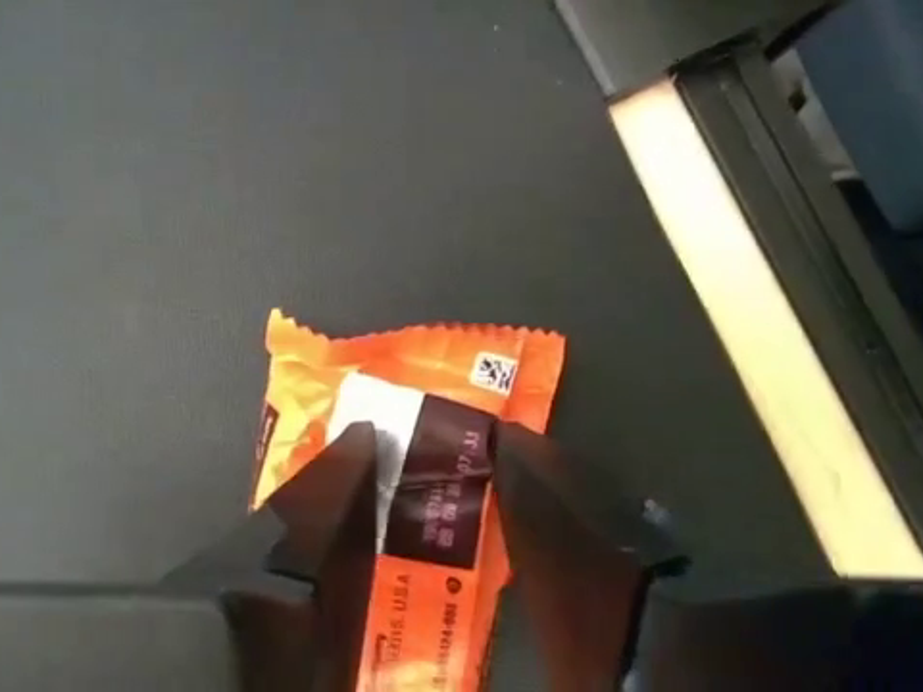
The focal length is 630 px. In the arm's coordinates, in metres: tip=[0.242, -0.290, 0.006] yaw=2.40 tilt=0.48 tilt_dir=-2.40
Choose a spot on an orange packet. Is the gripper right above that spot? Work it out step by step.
Orange packet: at (410, 393)
Going straight down, the gripper lands at: (433, 460)
Error right in the image ≈ -0.005 m
Error up in the image ≈ 0.012 m
Image right, in the arm's axes = (cos(yaw), sin(yaw)) = (cos(2.40), sin(2.40)) = (-0.737, 0.675)
Image up, in the arm's axes = (-sin(yaw), cos(yaw)) = (-0.675, -0.737)
Move = error right × image right + error up × image up = -0.005 × (-0.737, 0.675) + 0.012 × (-0.675, -0.737) = (-0.004, -0.012) m
Target = tip + move = (0.242, -0.290) + (-0.004, -0.012) = (0.238, -0.302) m
Length of the move = √((-0.004)² + (-0.012)²) = 0.013 m
Lined up (within 0.02 m)? 0.013 < 0.02, so yes
